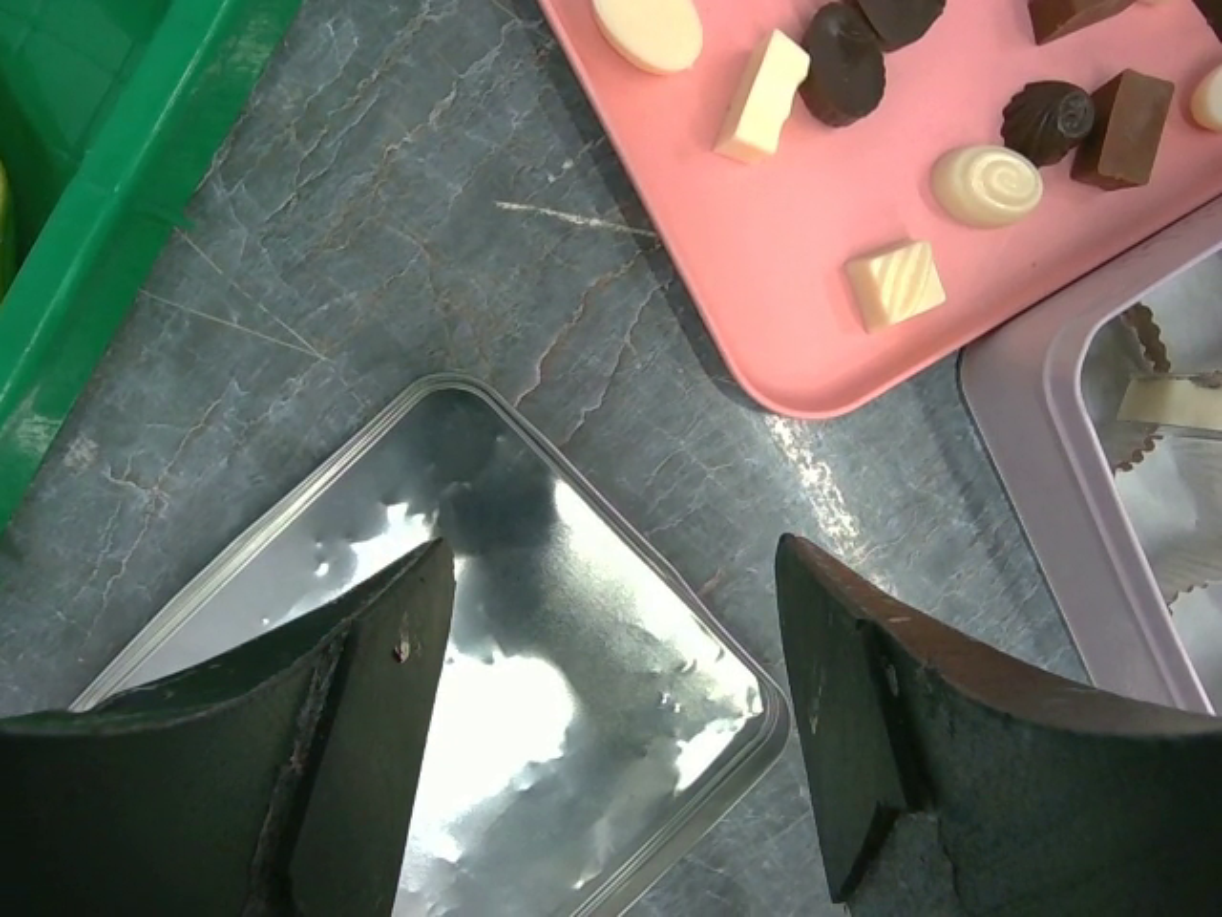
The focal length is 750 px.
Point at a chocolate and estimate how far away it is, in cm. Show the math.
Position in the image: (1051, 115)
Opposite edges: (1020, 93), (1074, 147)
Size in pixels = sqrt((1074 - 1020)^2 + (147 - 93)^2) = 76 px
Physical size: about 2.7 cm
Distance from the camera = focal length * physical size / size in pixels = 750 * 2.7 / 76 = 26.6 cm
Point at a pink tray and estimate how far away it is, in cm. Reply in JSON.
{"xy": [760, 237], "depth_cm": 25.5}
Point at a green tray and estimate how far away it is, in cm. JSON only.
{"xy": [142, 115], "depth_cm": 16.9}
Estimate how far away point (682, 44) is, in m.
0.231
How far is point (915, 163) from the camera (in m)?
0.261
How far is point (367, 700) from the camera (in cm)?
9.9
